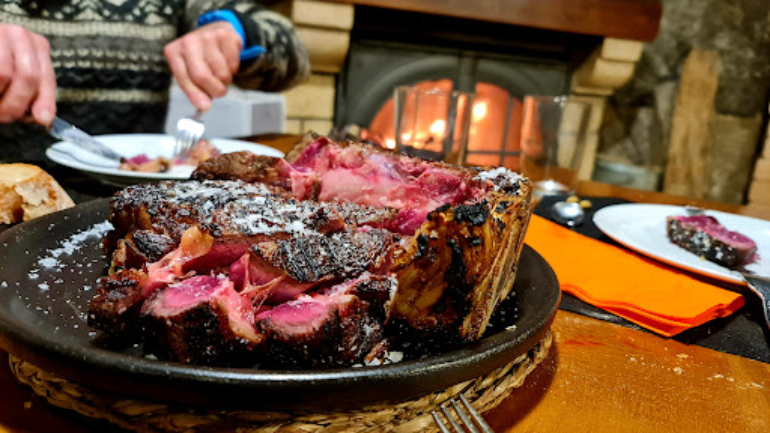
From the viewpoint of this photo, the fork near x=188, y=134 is 103.8 cm away.
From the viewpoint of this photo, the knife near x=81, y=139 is 98.2 cm away.
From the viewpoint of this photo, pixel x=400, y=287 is 58.9 cm away.
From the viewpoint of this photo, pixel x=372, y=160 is 72.0 cm away.
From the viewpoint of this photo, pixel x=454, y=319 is 58.2 cm away.
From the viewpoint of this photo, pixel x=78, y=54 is 125.3 cm away.
